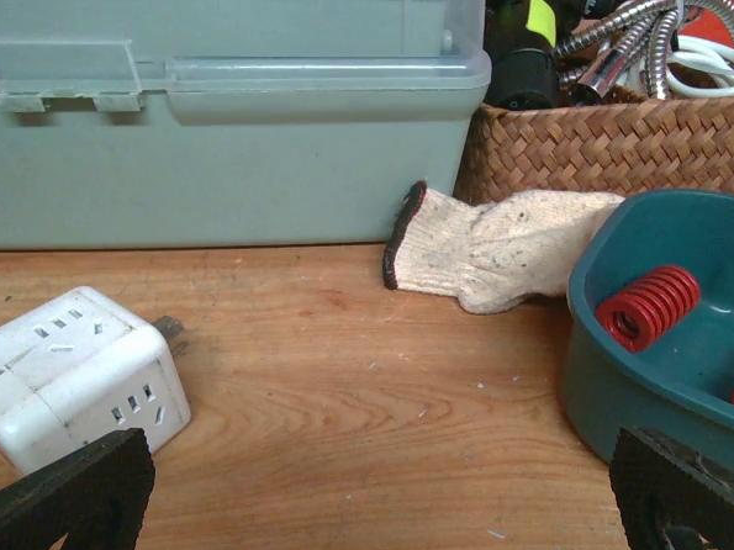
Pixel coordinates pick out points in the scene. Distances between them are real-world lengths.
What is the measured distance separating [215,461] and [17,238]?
216mm

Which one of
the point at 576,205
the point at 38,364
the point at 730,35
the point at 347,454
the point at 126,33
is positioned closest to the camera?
the point at 38,364

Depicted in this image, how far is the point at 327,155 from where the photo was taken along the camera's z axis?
27.4 centimetres

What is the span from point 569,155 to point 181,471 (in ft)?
0.926

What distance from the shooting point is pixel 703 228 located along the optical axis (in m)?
0.253

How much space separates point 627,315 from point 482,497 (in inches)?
4.70

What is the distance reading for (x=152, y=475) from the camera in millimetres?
98

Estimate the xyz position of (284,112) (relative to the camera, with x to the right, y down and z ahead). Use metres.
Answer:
(-0.043, -0.085, 0.254)

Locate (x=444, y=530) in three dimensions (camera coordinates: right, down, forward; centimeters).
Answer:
(2.9, 9.4, 17.3)

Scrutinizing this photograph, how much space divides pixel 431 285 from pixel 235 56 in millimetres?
162

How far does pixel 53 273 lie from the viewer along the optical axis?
29.9 cm

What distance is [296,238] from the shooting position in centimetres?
31.6

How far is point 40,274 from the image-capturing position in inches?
11.73

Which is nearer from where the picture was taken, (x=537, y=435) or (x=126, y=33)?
(x=537, y=435)

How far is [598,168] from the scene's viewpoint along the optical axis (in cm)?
31.5

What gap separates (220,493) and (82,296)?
96 millimetres

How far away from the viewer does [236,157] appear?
0.891 feet

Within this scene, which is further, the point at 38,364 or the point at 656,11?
the point at 656,11

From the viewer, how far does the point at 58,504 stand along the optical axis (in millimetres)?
70

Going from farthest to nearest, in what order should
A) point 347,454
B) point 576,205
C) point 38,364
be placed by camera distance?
1. point 576,205
2. point 347,454
3. point 38,364

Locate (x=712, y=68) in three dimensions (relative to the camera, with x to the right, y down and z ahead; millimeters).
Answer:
(262, -156, 356)

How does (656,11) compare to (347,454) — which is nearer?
(347,454)

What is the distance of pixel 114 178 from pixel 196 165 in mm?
49
